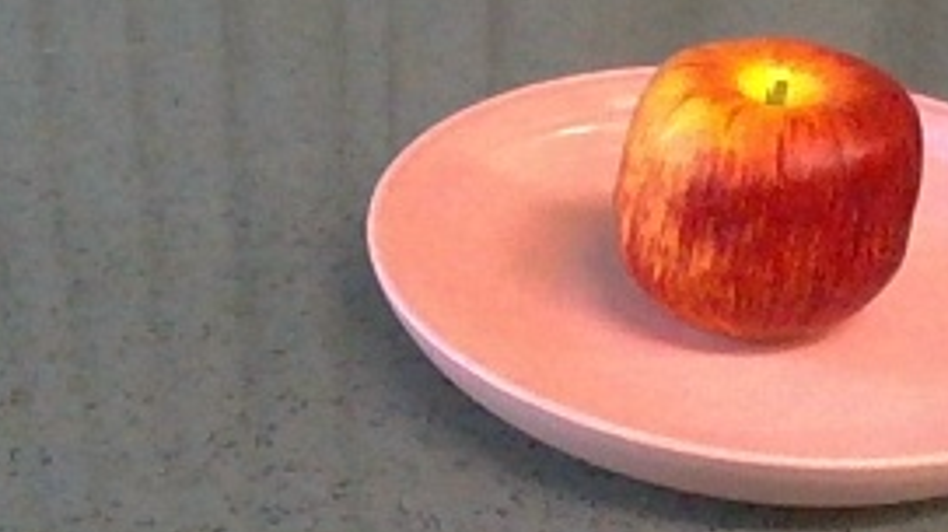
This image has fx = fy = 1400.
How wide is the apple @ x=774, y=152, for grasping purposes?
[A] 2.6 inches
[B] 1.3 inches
[A] 2.6 inches

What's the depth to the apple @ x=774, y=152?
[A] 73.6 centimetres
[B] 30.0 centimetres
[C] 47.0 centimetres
[B] 30.0 centimetres

